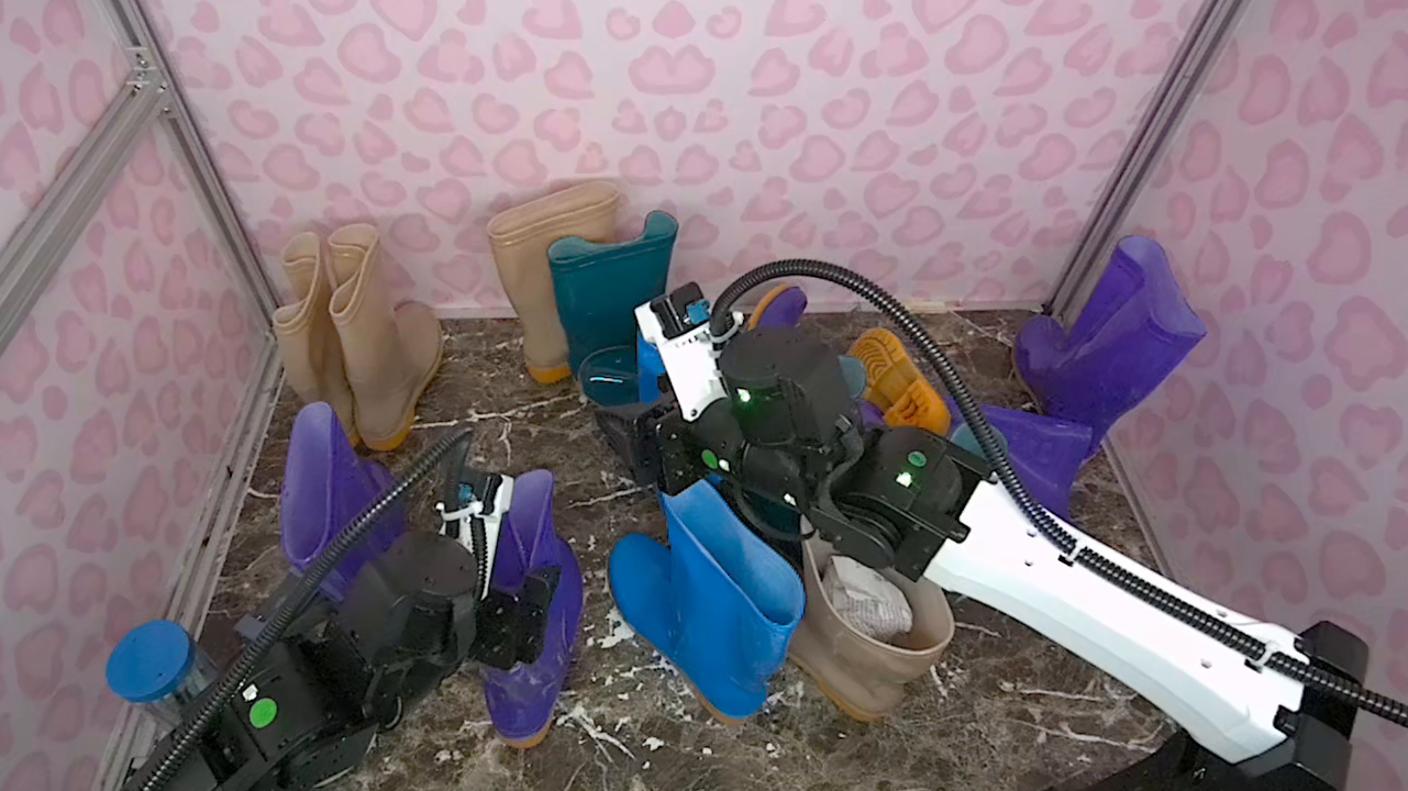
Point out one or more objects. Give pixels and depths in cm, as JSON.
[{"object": "purple boot in right corner", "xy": [1083, 367], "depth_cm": 100.3}, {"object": "aluminium diagonal brace", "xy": [10, 276], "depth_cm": 72.3}]
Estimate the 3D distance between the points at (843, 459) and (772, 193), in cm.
68.2
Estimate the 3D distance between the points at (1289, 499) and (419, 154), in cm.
107.2
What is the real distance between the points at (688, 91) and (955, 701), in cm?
75.9
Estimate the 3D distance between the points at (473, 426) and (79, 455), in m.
0.447
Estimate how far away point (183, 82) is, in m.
0.987
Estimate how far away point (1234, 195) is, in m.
0.929
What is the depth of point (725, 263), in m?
1.212
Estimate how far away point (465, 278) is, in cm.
122.4
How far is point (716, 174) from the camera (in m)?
1.094
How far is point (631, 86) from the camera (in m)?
1.004
